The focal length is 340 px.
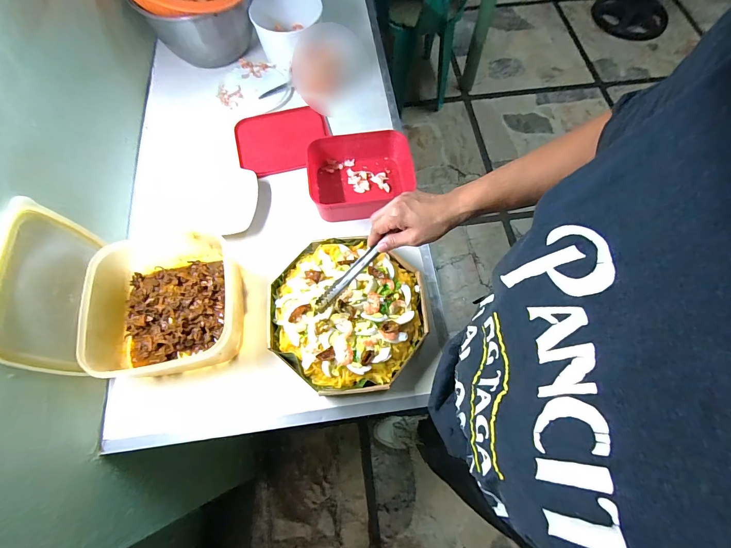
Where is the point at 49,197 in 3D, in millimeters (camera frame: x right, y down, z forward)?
(-467, -113, 496)

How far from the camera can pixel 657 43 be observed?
1783 mm

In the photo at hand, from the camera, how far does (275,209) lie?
0.694 m

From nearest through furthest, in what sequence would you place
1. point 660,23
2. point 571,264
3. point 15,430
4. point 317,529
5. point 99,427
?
point 571,264 < point 15,430 < point 99,427 < point 317,529 < point 660,23

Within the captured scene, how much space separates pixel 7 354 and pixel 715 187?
64.0 centimetres

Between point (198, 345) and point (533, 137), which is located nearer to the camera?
point (198, 345)

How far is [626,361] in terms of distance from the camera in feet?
0.563

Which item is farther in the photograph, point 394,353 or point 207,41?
point 207,41

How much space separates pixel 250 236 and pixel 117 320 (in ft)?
0.853

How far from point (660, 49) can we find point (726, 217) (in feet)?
8.058

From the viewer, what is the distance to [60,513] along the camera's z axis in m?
0.438

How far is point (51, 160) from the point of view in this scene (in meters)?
0.525

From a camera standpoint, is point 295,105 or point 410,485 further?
point 410,485

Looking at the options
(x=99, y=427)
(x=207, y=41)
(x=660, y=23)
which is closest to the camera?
(x=99, y=427)

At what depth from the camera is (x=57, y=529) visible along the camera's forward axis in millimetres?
429

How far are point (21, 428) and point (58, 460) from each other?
0.077 m

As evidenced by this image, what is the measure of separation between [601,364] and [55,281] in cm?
63.2

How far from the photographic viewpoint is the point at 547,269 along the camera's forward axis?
22.9 cm

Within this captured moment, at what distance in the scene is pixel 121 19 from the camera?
708 mm

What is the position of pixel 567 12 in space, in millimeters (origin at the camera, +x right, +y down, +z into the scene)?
(1123, -1459, 1869)

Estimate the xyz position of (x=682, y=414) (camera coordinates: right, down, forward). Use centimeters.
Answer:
(13.8, 6.2, 14.7)

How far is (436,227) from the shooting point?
0.417 meters

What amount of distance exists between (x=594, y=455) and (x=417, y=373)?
15.30 inches
